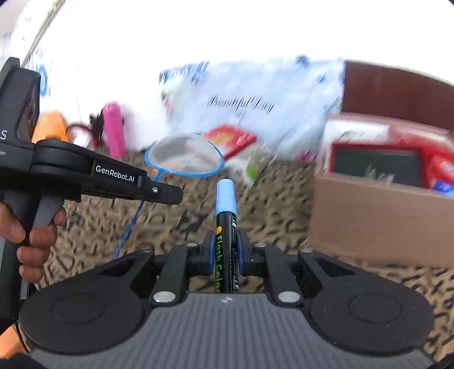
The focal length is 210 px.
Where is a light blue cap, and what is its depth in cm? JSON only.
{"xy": [226, 199], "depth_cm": 15.4}
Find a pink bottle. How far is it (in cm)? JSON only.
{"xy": [113, 127], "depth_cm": 62.3}
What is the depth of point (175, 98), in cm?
54.2
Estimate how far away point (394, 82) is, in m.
0.306
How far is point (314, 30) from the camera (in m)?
0.352
